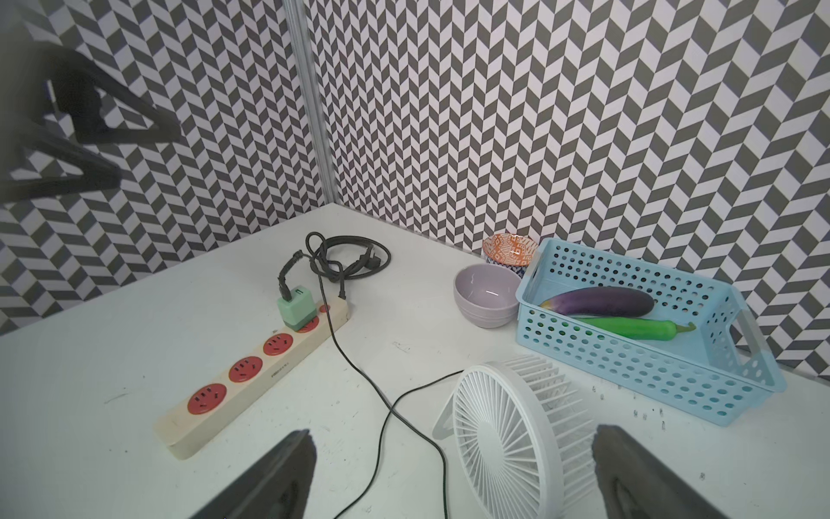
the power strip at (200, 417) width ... 5.1 centimetres
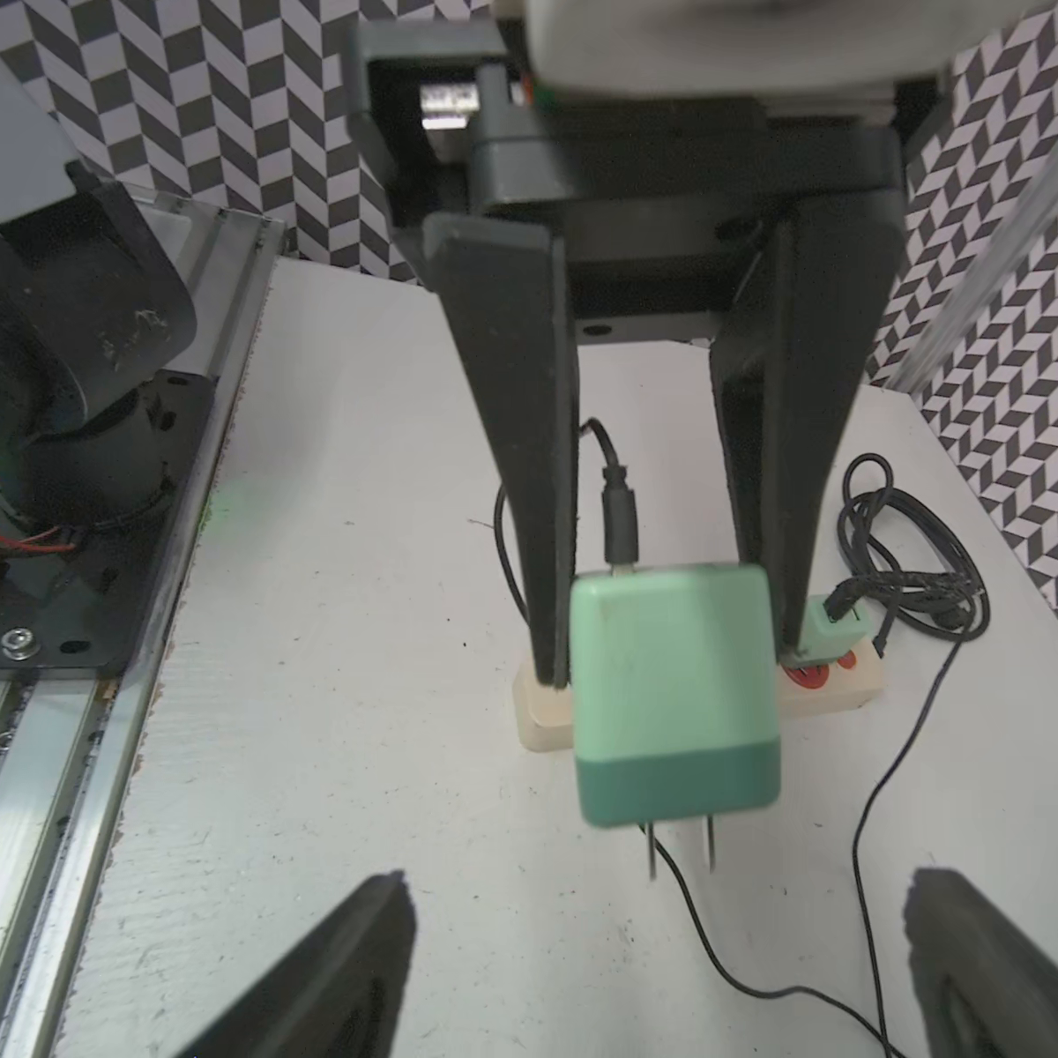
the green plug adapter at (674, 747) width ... 3.6 centimetres
